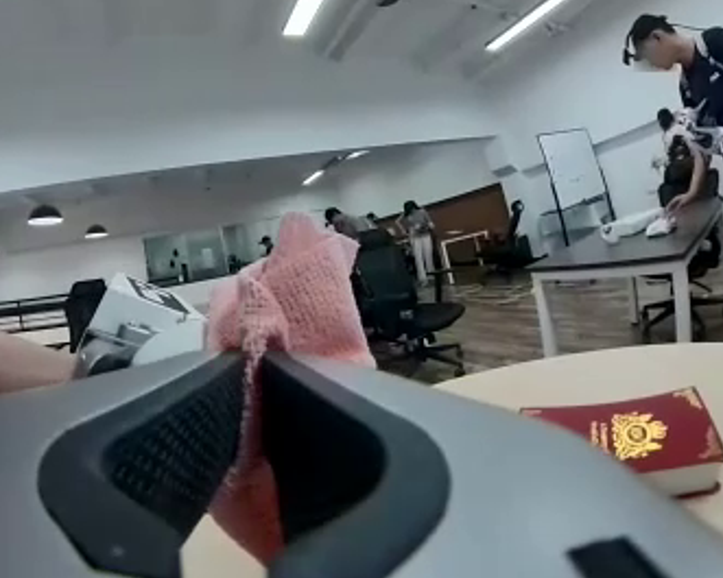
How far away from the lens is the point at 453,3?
3019mm

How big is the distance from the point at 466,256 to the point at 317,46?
165.39 inches

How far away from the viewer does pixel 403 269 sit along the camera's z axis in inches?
111.68

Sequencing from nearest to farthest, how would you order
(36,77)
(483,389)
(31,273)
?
(483,389) → (36,77) → (31,273)

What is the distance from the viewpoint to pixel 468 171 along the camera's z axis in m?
5.717

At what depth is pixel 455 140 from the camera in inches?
182.76

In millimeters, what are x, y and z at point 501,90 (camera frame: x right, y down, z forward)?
(2365, -2885, 4591)

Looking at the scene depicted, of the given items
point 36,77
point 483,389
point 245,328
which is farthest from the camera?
point 36,77

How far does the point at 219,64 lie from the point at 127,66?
1051 millimetres

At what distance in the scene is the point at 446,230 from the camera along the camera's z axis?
6216mm

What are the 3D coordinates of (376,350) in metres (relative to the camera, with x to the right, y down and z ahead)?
(0.148, 0.568, 3.242)

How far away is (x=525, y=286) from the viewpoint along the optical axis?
4.245 metres

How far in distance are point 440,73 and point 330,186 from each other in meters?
2.599

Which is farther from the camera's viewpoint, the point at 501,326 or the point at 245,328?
the point at 501,326

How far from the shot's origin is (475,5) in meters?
2.896

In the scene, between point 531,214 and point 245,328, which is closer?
point 245,328

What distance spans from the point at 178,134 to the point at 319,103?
5.639 ft

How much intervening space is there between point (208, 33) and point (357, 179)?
3627 mm

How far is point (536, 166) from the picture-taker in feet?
15.464

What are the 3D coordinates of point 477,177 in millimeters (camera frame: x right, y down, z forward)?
(2133, -1862, 5777)

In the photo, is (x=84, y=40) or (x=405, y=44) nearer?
(x=84, y=40)

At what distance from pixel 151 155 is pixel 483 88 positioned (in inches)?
201.21

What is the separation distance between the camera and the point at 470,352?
2888mm
